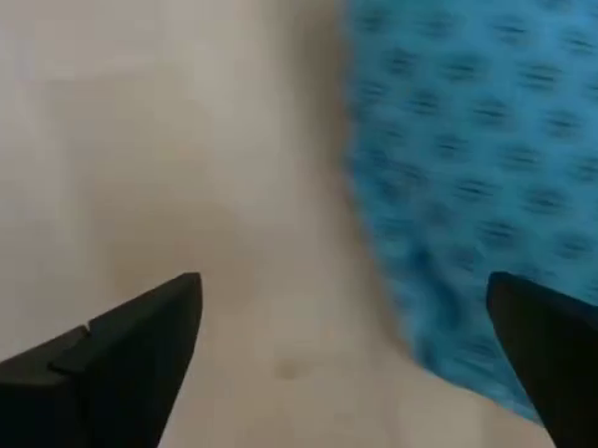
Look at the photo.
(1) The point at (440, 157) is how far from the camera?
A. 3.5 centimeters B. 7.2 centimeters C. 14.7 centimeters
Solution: C
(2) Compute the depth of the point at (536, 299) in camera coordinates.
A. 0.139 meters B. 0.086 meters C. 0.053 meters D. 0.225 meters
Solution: B
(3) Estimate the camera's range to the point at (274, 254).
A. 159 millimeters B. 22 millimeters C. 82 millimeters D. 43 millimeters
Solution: A
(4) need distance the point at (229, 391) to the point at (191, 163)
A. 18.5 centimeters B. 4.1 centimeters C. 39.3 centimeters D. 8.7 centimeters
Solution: D
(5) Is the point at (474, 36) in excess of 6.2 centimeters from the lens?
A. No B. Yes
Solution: B
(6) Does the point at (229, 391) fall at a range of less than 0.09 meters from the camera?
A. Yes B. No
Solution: B
